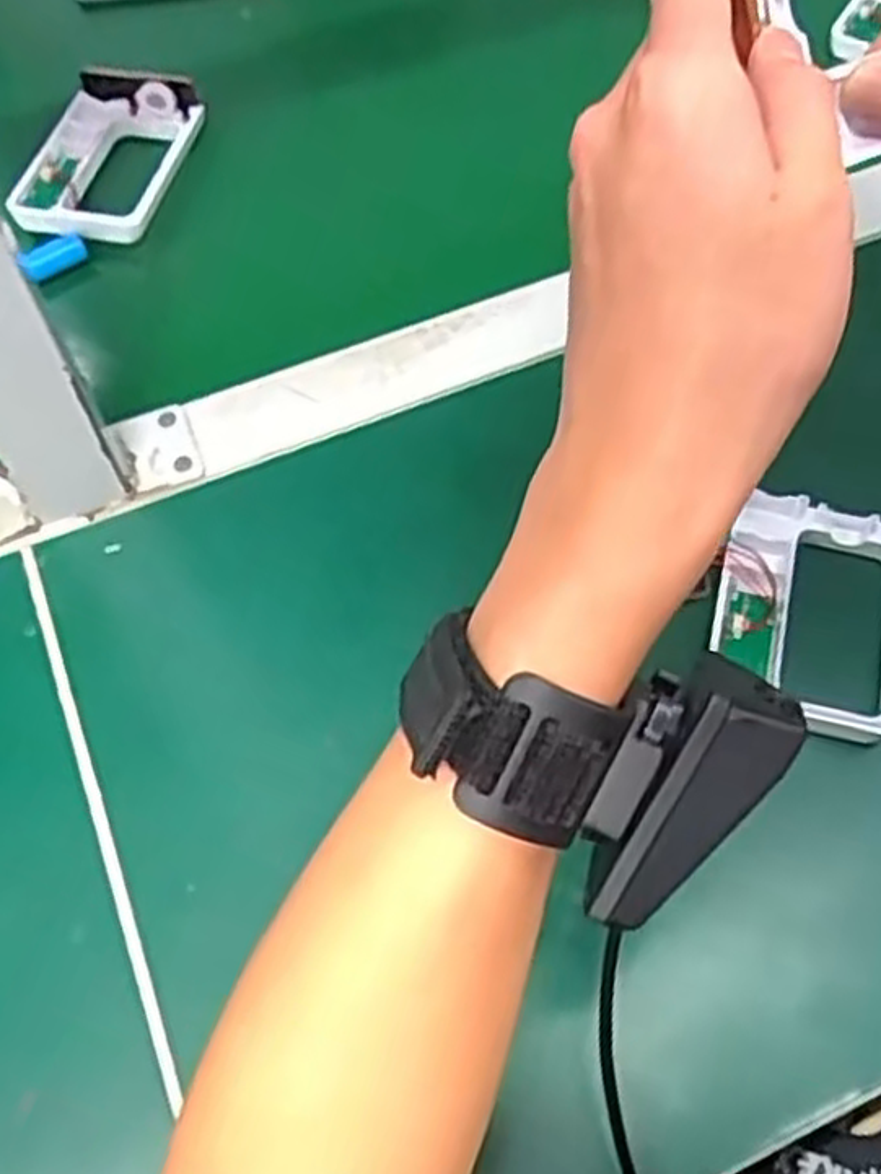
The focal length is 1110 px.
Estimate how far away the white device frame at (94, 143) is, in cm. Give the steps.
Opposite edges: (152, 73), (63, 236)
Actual size ≈ 9.2 cm
Size in pixels = √((152 - 63)² + (236 - 73)²) = 186 px
Distance from the camera = focal length × actual size / size in pixels = 1110 × 9.2 / 186 = 54.9 cm
